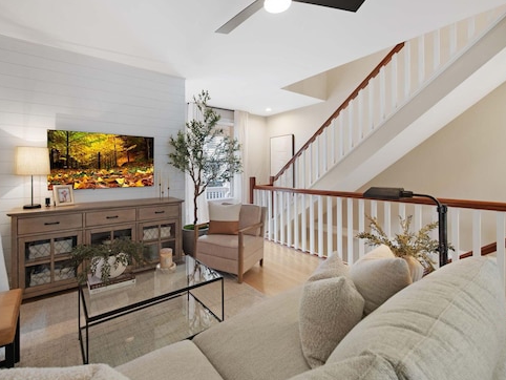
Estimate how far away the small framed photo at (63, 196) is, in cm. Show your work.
Edge pixels: (63, 184), (63, 205)
Real size ≈ 22.2 cm
Size in the image = 205 − 184 = 21 px
Focal length ≈ 250 px
Depth = focal length × real size ÷ size in the image = 250 × 22.2 ÷ 21 = 264.3 cm
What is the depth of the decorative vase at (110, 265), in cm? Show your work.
Edge pixels: (92, 270), (128, 264)
Real size ≈ 25.8 cm
Size in the image = √((128 − 92)² + (270 − 264)²) = 36 px
Depth = focal length × real size ÷ size in the image = 250 × 25.8 ÷ 36 = 179.2 cm
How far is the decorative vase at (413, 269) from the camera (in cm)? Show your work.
Edge pixels: (410, 255), (418, 281)
Real size ≈ 14.5 cm
Size in the image = √((418 − 410)² + (281 − 255)²) = 27 px
Depth = focal length × real size ÷ size in the image = 250 × 14.5 ÷ 27 = 134.3 cm
